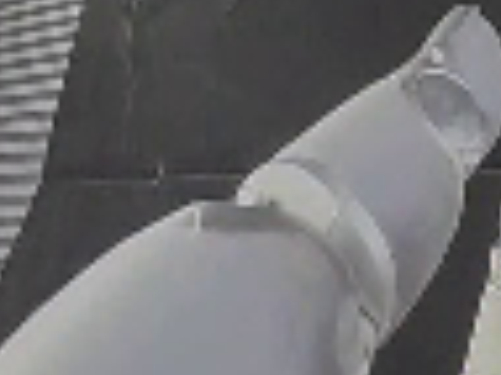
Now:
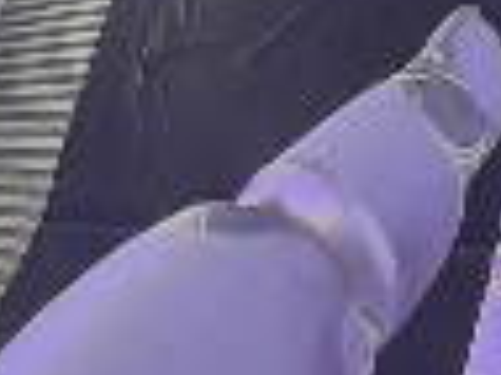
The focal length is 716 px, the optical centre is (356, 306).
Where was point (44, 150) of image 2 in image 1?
[38, 113]
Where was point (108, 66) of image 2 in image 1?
[97, 22]
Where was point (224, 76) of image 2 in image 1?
[215, 18]
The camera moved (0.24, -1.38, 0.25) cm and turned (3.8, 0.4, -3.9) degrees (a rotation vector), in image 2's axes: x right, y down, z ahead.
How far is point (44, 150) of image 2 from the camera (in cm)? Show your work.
Match in image 1: (38, 113)
Lens distortion: too large to triangulate
Estimated depth ≈ 128.0 cm
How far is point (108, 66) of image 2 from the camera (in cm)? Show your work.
Match in image 1: (97, 22)
Lens distortion: too large to triangulate
Estimated depth ≈ 129.5 cm
